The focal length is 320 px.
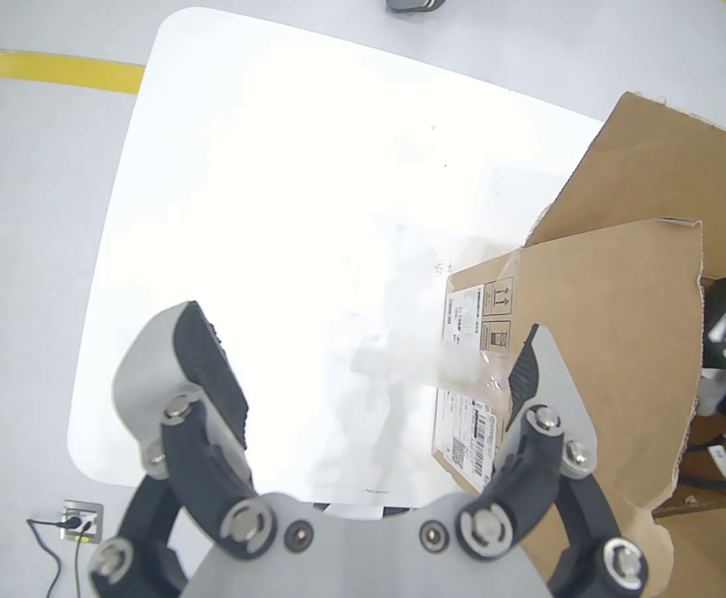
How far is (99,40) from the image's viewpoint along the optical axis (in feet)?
3.144

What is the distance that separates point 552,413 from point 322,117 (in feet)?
1.428

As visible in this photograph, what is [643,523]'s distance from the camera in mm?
160

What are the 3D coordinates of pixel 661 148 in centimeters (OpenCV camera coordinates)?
(20.2, -10.3, 20.1)

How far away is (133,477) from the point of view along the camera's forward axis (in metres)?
0.349

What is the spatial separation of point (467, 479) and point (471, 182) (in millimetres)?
370

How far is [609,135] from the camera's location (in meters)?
0.195

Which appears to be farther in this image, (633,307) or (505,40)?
(505,40)

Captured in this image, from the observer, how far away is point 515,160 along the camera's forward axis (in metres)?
0.451

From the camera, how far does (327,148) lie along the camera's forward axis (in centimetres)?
41.3

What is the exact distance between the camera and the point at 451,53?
1.151 m

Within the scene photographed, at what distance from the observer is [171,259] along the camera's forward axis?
374mm

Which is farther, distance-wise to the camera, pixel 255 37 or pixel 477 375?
pixel 255 37

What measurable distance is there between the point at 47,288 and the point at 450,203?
112.3cm

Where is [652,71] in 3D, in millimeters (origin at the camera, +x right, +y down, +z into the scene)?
(1301, -1032, 1312)

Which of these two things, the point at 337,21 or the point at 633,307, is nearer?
the point at 633,307

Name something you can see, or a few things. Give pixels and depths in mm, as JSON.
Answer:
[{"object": "smooth white worktop", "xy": [257, 191], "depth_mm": 395}]

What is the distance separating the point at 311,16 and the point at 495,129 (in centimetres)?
102.4
